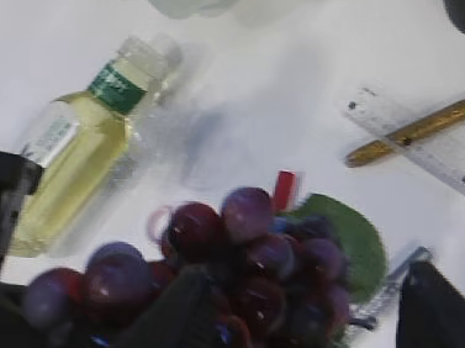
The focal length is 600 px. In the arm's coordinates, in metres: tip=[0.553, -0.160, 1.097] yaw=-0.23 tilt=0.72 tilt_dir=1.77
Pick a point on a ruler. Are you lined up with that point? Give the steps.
Ruler: pixel (448, 168)
Spot straight below the gripper: (452, 281)
Error right in the image ≈ 0.001 m
Error up in the image ≈ 0.078 m
Image right, in the arm's axes = (cos(yaw), sin(yaw)) = (cos(-0.23), sin(-0.23)) = (0.974, -0.228)
Image up, in the arm's axes = (-sin(yaw), cos(yaw)) = (0.228, 0.974)
Move = error right * image right + error up * image up = 0.001 * (0.974, -0.228) + 0.078 * (0.228, 0.974) = (0.019, 0.076) m
Target = tip + move = (0.553, -0.160) + (0.019, 0.076) = (0.572, -0.084) m
Distance to move = sqrt(0.019^2 + 0.076^2) = 0.078 m
Lined up (within 0.02 m)? 0.078 >= 0.02, so no
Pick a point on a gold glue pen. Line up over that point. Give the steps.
Gold glue pen: pixel (429, 122)
Spot straight below the gripper: (452, 281)
Error right in the image ≈ -0.009 m
Error up in the image ≈ 0.111 m
Image right, in the arm's axes = (cos(yaw), sin(yaw)) = (cos(-0.23), sin(-0.23)) = (0.974, -0.228)
Image up, in the arm's axes = (-sin(yaw), cos(yaw)) = (0.228, 0.974)
Move = error right * image right + error up * image up = -0.009 * (0.974, -0.228) + 0.111 * (0.228, 0.974) = (0.017, 0.110) m
Target = tip + move = (0.553, -0.160) + (0.017, 0.110) = (0.570, -0.050) m
Distance to move = sqrt(0.017^2 + 0.110^2) = 0.111 m
Already lined up (within 0.02 m)? 0.111 >= 0.02, so no
